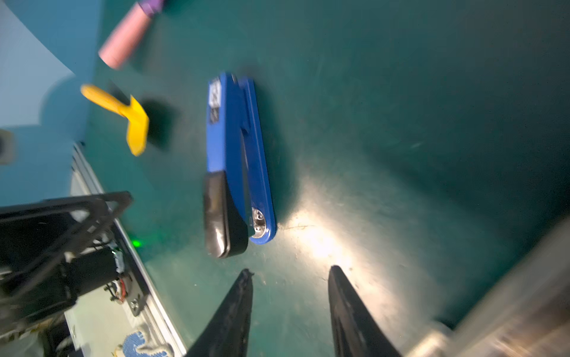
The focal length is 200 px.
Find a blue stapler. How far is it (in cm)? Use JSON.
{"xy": [238, 205], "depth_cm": 16.1}
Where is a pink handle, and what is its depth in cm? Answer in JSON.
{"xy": [123, 40], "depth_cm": 28.6}
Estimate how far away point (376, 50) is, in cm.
13.9
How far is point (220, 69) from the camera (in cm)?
21.9
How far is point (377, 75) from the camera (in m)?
0.140
